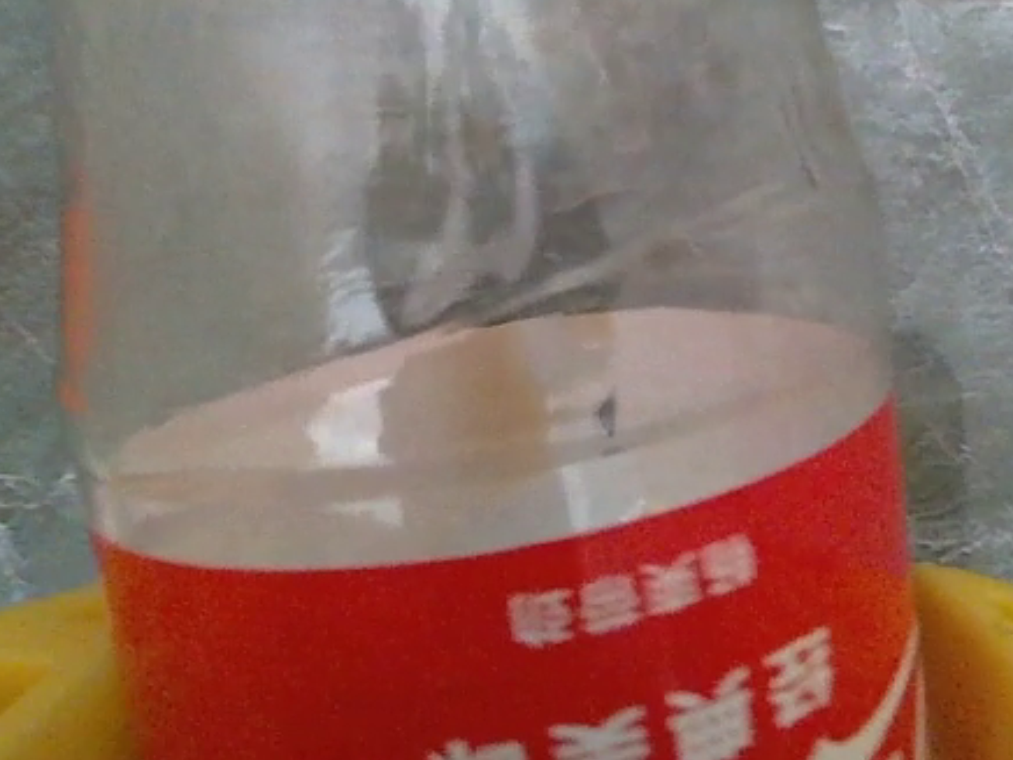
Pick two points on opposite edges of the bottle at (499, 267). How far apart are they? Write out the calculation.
Real size ~ 9.7 cm
Edge pixels: (67, 303), (880, 236)
Size in pixels = sqrt((880 - 67)**2 + (303 - 236)**2) = 816 px
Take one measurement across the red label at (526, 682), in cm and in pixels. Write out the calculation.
Real size ~ 5.9 cm
Edge pixels: (145, 749), (911, 615)
Size in pixels = sqrt((911 - 145)**2 + (749 - 615)**2) = 778 px
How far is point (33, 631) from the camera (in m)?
0.074
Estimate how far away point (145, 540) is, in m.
0.063
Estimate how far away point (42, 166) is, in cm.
10.8
